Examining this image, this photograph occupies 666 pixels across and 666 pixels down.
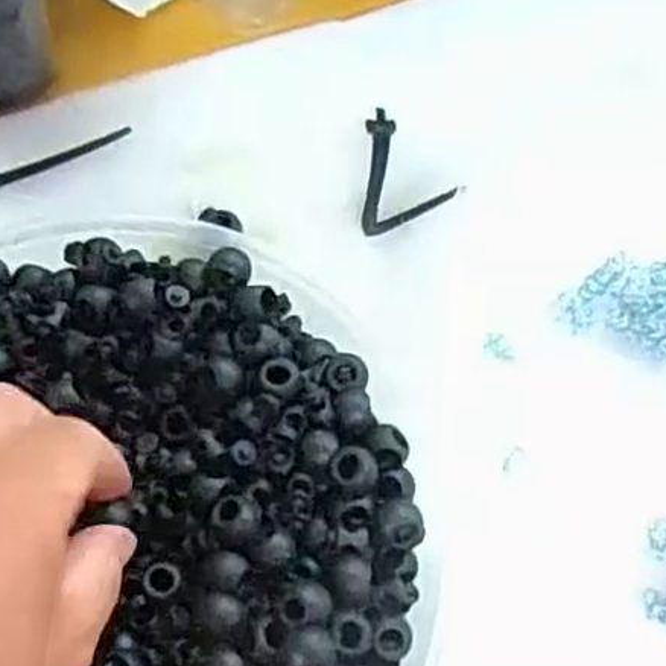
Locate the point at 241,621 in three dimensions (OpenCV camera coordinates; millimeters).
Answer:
(-28, 87, 286)

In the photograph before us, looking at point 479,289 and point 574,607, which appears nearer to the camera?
point 574,607

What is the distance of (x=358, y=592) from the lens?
0.292 metres

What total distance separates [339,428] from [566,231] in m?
0.138

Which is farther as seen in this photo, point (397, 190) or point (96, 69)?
point (96, 69)

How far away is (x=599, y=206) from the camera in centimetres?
39.3

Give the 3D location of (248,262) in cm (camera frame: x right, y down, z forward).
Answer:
(-3.0, -2.5, 33.9)

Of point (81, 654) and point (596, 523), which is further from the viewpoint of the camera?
point (596, 523)

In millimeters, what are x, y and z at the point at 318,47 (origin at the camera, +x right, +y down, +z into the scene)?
(-6, -128, 427)

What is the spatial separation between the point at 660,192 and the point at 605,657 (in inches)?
7.57

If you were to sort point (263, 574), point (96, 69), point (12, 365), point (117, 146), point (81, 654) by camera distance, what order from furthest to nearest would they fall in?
point (96, 69) → point (117, 146) → point (12, 365) → point (263, 574) → point (81, 654)

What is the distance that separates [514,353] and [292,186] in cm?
11.6

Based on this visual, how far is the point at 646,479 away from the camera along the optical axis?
1.123ft

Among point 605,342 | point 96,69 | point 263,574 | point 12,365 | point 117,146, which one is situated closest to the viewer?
point 263,574

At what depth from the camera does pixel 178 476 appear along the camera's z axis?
32.0 cm

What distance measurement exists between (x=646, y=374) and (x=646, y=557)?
0.234ft

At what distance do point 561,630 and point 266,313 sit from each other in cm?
15.1

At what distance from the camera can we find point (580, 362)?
361mm

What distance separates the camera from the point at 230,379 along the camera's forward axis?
32.0 centimetres

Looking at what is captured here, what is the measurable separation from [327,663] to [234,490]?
0.219 ft

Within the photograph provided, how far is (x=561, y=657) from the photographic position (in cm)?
32.4

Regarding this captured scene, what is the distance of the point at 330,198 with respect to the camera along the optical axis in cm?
39.4

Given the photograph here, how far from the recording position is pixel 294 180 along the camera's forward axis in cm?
39.7
